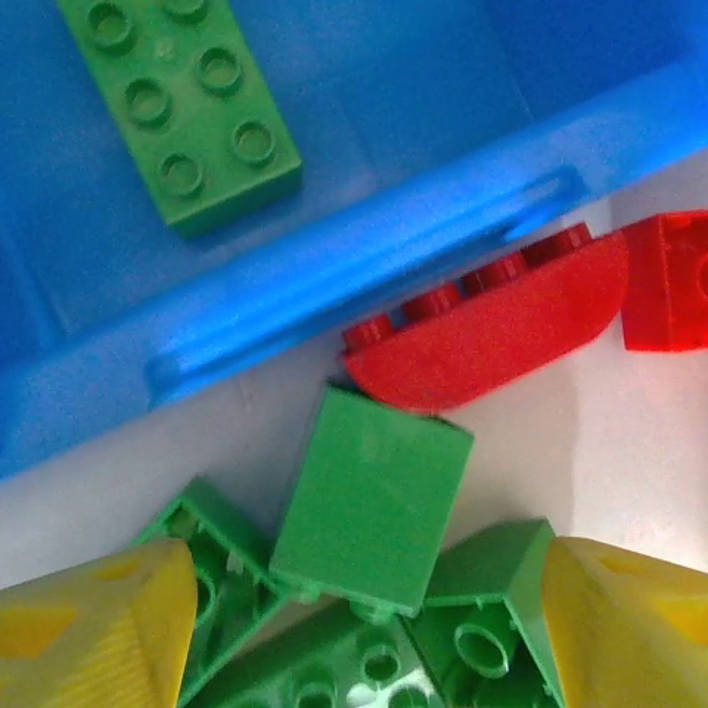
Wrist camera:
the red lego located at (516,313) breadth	2.3 centimeters
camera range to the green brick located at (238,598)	12.4 centimeters
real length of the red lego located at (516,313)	6.0 centimeters
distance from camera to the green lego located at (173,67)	11.7 centimeters
